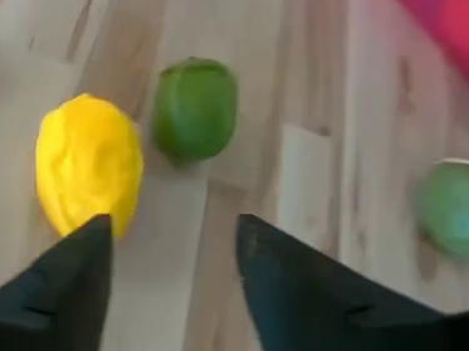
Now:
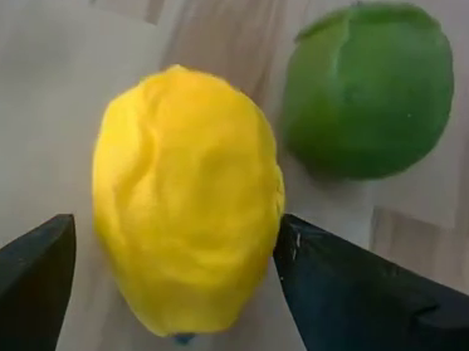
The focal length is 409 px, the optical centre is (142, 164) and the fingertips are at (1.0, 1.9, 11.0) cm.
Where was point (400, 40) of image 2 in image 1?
[207, 82]
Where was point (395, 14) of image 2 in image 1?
[206, 67]
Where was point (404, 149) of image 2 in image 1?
[213, 142]
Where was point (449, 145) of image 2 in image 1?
[253, 140]
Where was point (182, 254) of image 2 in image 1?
[86, 198]
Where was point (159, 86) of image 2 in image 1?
[73, 106]
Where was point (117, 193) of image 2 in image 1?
[51, 167]
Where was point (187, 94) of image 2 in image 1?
[89, 112]
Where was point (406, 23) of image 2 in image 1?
[212, 72]
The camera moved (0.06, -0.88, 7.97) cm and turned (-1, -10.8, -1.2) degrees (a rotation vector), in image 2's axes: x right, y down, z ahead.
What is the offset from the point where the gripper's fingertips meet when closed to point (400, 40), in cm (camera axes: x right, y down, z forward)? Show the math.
In image 1: (207, 82)
Lens distortion: small
Corrected for the turn = (207, 82) rotated by (1, 10.8, 1.2) degrees = (292, 72)
Parallax in x = 292 − 400 = -108 px
Pixels from centre = 292 − 142 = 150 px
Depth = (focal length × move right − pixels from centre × move ahead) / parallax = (409 × 0.06 − 150 × 7.97) / (-108) = (24.54 − 1195.5) / (-108) = -1170.96 / (-108) = 10.8 cm
Right of the camera = (x − centre x) × depth / focal length = (400 − 142) × 10.8 / 409 = 6.8 cm
Down from the camera = (y − centre y) × depth / focal length = (40 − 164) × 10.8 / 409 = -3.3 cm
From the fingertips = (right, down, depth) − fingertips = (6.8, -3.3, 10.8) − (1.0, 1.9, 11.0) = (5.8, -5.2, -0.2) cm
Between the fingers? no
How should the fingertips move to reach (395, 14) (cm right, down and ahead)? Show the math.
In image 1: (206, 67)
Lens distortion: small
Corrected for the turn = (206, 67) rotated by (1, 10.8, 1.2) degrees = (291, 57)
Parallax in x = 291 − 395 = -104 px
Pixels from centre = 291 − 142 = 149 px
Depth = (focal length × move right − pixels from centre × move ahead) / parallax = (409 × 0.06 − 149 × 7.97) / (-104) = (24.54 − 1187.53) / (-104) = -1162.99 / (-104) = 11.2 cm
Right of the camera = (x − centre x) × depth / focal length = (395 − 142) × 11.2 / 409 = 6.9 cm
Down from the camera = (y − centre y) × depth / focal length = (14 − 164) × 11.2 / 409 = -4.1 cm
From the fingertips = (right, down, depth) − fingertips = (6.9, -4.1, 11.2) − (1.0, 1.9, 11.0) = (5.9, -6.0, 0.2) cm
Between the fingers? no
